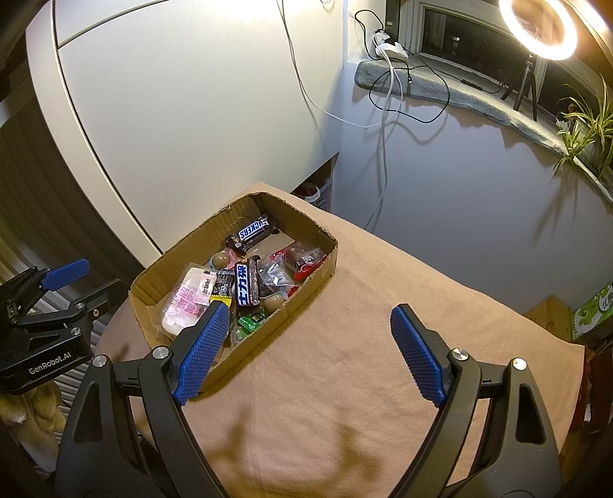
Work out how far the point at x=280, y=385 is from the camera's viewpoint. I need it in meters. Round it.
Approx. 0.23 m.
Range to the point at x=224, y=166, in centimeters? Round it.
Approx. 40 cm.
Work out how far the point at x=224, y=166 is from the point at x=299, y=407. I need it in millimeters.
Approx. 395 mm.
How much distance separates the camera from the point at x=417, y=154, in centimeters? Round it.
Approx. 59 cm.
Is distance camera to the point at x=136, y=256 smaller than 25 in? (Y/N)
Y.
